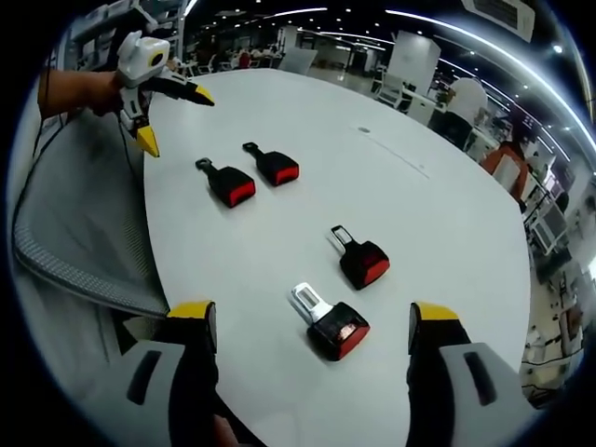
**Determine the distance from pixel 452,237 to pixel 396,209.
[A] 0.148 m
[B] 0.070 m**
[A] 0.148 m

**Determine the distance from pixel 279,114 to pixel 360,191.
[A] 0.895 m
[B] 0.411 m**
[B] 0.411 m

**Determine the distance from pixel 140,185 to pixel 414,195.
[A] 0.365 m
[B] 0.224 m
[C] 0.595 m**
[C] 0.595 m

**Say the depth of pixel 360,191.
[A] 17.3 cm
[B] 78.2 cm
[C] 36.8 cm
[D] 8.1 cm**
[C] 36.8 cm

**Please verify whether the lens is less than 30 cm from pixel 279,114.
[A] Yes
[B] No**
[B] No

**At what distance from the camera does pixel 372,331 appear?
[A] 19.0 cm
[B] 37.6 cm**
[A] 19.0 cm

